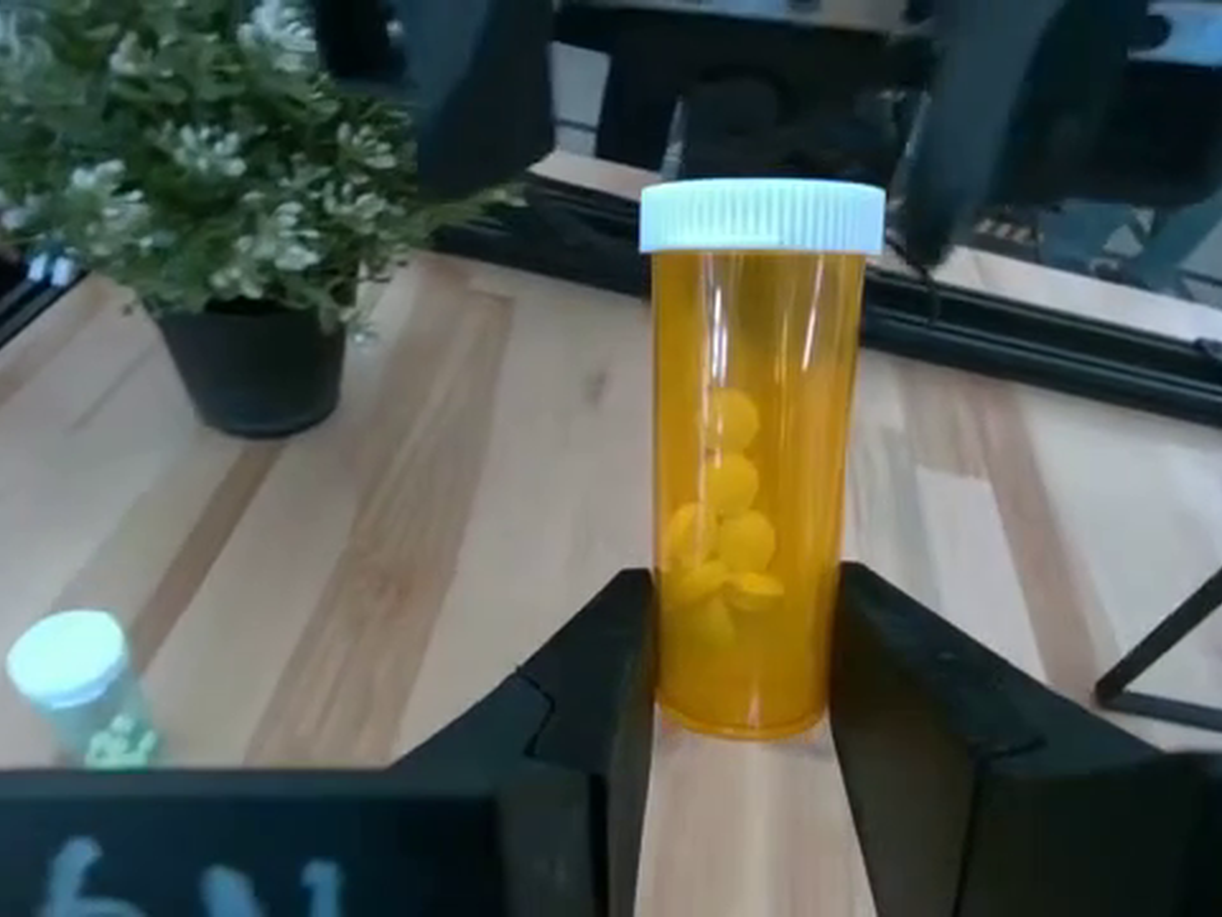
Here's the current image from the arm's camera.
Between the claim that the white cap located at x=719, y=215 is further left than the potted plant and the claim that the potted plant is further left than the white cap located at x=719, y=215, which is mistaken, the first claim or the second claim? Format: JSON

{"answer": "the first claim"}

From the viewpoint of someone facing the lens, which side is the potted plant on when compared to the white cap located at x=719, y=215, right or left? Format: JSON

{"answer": "right"}

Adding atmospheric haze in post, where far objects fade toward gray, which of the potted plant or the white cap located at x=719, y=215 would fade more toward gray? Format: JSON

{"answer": "the potted plant"}

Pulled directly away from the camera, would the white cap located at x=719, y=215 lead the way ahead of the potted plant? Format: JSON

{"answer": "no"}

